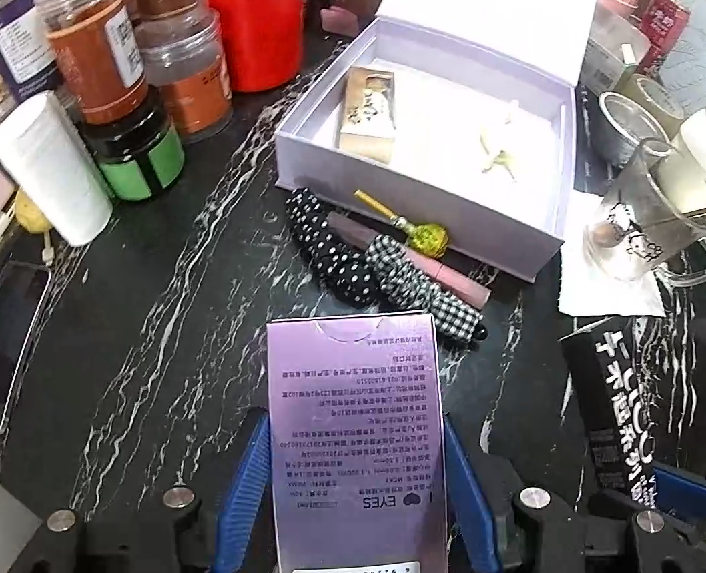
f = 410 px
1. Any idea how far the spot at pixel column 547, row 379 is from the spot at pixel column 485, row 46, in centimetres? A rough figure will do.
Roughly 33 centimetres
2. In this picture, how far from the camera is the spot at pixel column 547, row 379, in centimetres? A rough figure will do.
Roughly 27 centimetres
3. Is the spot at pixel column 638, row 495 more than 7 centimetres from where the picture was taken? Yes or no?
Yes
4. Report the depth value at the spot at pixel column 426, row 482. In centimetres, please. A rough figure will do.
Roughly 10 centimetres
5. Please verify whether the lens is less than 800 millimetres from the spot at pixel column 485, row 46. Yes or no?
Yes
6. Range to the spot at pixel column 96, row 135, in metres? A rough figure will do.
Roughly 0.25 metres
